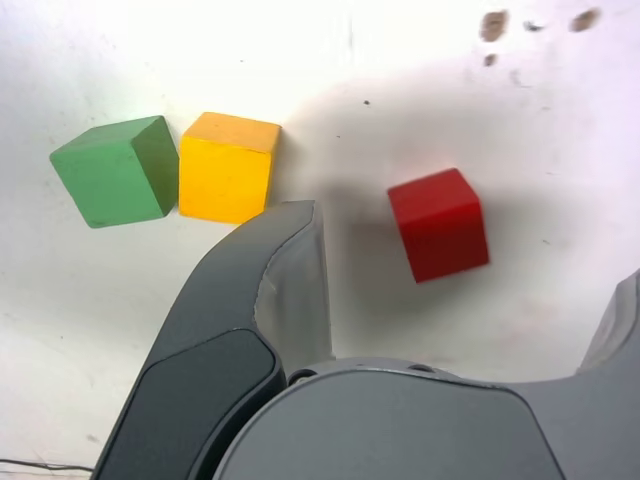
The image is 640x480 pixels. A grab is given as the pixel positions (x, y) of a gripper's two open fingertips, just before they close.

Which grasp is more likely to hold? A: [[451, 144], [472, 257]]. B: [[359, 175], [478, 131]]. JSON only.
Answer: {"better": "A", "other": "misses"}

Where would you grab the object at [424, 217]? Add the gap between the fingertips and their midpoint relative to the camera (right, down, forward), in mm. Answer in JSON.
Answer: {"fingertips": [[378, 231], [489, 197]], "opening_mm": 62, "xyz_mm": [64, -14, 217]}

